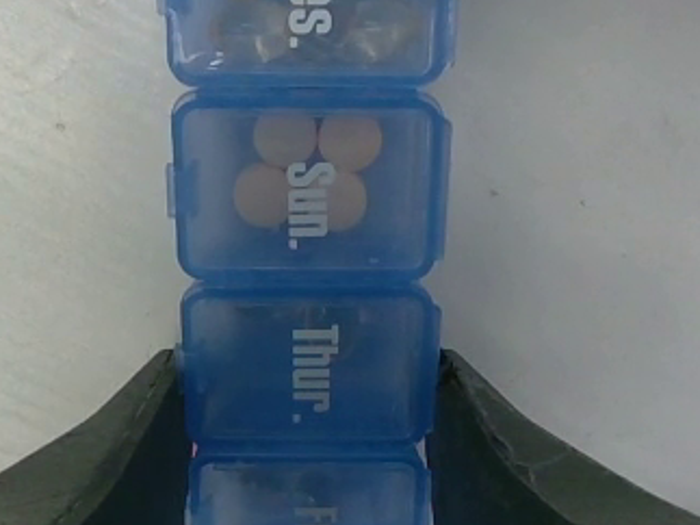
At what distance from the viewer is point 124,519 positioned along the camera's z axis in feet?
0.30

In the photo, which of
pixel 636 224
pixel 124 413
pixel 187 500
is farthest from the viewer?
pixel 636 224

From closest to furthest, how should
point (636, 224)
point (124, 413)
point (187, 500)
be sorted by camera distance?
point (124, 413) → point (187, 500) → point (636, 224)

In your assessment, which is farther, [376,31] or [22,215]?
[22,215]

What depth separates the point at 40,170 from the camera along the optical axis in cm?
13.6

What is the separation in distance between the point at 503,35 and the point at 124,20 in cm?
6.1

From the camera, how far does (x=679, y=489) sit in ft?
0.57

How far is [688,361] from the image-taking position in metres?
0.16

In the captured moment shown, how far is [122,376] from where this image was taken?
14.9cm

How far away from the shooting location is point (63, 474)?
90 mm

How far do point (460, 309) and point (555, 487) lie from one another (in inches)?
2.66

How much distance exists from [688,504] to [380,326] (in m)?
0.09

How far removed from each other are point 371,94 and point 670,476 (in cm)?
10.4

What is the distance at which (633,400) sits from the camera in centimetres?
16.4

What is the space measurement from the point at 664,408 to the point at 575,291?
0.106ft

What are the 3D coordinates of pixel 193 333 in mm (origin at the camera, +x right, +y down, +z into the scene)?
(-23, 10, 124)

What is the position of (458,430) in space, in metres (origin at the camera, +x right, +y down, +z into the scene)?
(0.015, 0.023, 0.118)

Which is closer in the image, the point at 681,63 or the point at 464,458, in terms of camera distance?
the point at 464,458

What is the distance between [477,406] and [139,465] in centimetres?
4.5

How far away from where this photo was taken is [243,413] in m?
0.13

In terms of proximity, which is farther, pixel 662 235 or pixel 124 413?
pixel 662 235

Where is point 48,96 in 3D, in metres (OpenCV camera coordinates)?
(-0.048, -0.026, 0.132)

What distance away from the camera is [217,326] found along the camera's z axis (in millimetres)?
124
